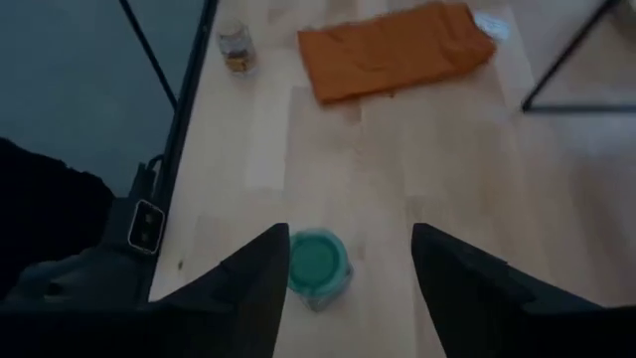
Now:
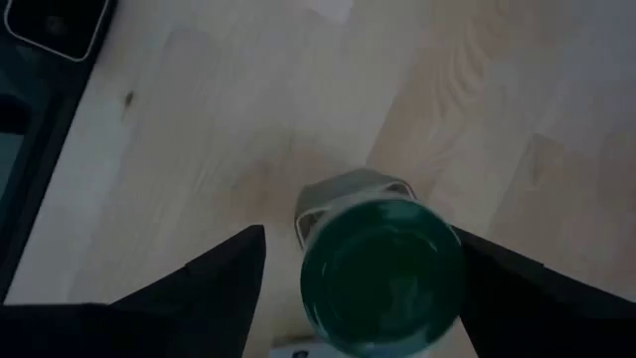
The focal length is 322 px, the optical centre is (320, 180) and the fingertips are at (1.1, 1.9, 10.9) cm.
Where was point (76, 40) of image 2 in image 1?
[152, 242]
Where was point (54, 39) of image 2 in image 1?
[145, 243]
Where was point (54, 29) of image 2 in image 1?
[144, 239]
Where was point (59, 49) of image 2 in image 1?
[147, 247]
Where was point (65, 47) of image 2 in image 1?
[149, 246]
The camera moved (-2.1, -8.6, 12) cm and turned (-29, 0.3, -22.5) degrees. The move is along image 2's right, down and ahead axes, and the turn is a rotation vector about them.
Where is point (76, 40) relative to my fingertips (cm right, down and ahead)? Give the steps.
In image 1: (152, 242)
Lens distortion: small
With the camera's turn undone = (152, 242) rotated by (29, -0.3, 22.5) degrees = (157, 1)
Disparity in x = 157 - 76 = 81 px
Pixels from centre = 157 - 320 = -163 px
Depth = (focal length × move right - pixels from centre × move ahead) / disparity = (322 × (-2.1) - (-163) × 12) / 81 = (-676.2 - (-1956)) / 81 = 1279.8 / 81 = 15.8 cm
Right of the camera ≈ -12.2 cm
Down from the camera ≈ -7.0 cm
From the fingertips = (right, down, depth) - fingertips = (-12.2, -7.0, 15.8) - (1.1, 1.9, 10.9) = (-13.3, -8.9, 4.9) cm
Is that point where the fingertips would close? no
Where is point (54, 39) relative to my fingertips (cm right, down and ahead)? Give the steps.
In image 1: (145, 243)
Lens distortion: small
With the camera's turn undone = (145, 243) rotated by (29, -0.3, 22.5) degrees = (149, -1)
Disparity in x = 149 - 54 = 95 px
Pixels from centre = 149 - 320 = -171 px
Depth = (focal length × move right - pixels from centre × move ahead) / disparity = (322 × (-2.1) - (-171) × 12) / 95 = (-676.2 - (-2052)) / 95 = 1375.8 / 95 = 14.5 cm
Right of the camera ≈ -12.2 cm
Down from the camera ≈ -6.4 cm
From the fingertips = (right, down, depth) - fingertips = (-12.2, -6.4, 14.5) - (1.1, 1.9, 10.9) = (-13.3, -8.3, 3.6) cm
Is that point where the fingertips would close? no
